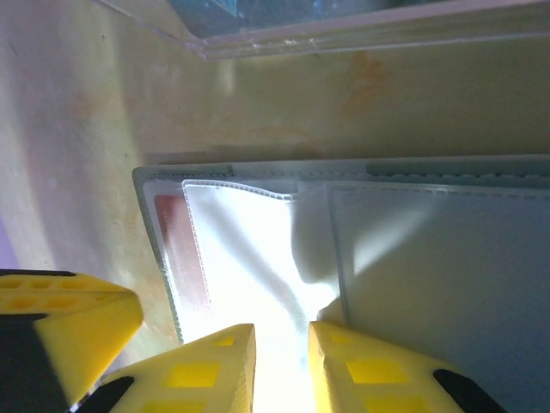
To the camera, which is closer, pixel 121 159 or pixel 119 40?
pixel 119 40

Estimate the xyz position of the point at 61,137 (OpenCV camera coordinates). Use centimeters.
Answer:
(-12.9, -4.2, 19.8)

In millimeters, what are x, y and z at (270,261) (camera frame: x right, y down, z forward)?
(-2, 16, 98)

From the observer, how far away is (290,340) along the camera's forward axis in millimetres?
104

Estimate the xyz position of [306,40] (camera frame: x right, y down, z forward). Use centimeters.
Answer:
(0.6, -3.6, 7.2)

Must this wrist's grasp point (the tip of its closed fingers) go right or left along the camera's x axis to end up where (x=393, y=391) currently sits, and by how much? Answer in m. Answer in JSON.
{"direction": "right", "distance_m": 0.019}

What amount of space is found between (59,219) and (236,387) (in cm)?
25.3

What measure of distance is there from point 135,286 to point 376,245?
16.0 centimetres

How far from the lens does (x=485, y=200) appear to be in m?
0.06

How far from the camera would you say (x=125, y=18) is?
0.12m

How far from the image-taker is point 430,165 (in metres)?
0.07

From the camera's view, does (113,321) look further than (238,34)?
Yes

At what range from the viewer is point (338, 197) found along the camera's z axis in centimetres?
7.7

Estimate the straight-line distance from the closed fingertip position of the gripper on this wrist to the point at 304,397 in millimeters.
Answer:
32

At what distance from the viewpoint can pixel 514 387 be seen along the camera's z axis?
0.07m

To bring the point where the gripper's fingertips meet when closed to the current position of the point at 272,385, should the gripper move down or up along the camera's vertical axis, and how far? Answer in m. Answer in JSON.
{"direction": "down", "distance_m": 0.028}

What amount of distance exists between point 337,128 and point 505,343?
2.14 inches

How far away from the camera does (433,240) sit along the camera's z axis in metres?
0.07

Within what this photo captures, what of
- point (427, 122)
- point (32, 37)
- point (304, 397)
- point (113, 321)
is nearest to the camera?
point (427, 122)

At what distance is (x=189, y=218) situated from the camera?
0.12 metres

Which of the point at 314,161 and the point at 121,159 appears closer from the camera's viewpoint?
the point at 314,161

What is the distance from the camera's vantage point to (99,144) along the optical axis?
0.17m

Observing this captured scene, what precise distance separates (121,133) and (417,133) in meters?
0.13

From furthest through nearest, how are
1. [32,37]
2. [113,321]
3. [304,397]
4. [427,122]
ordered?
1. [32,37]
2. [113,321]
3. [304,397]
4. [427,122]

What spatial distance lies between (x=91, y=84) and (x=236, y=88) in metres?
0.10

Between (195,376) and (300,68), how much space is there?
72 millimetres

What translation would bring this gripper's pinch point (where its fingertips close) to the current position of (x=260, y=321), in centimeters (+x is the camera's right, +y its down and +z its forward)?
(-0.7, 0.1, 1.8)
